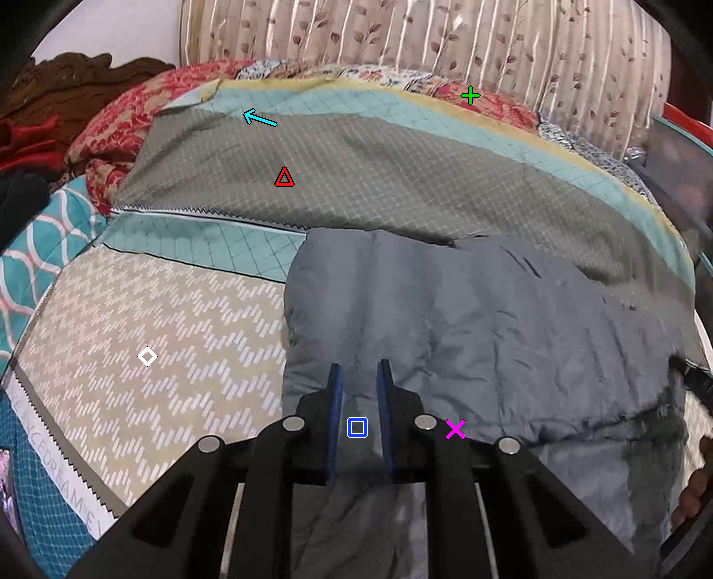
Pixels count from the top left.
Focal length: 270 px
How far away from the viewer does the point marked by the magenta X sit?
Depth: 2.9 inches.
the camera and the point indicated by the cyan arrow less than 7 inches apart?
no
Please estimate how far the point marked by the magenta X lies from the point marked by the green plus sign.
Roughly 23.7 inches in a straight line.
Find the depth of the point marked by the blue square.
6.0 inches or so.
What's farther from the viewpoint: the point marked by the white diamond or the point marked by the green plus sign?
It would be the point marked by the green plus sign.
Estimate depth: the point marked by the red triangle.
Roughly 13.6 inches.
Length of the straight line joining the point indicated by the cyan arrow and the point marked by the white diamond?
About 17.0 inches.
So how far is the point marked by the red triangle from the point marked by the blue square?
About 13.0 inches apart.
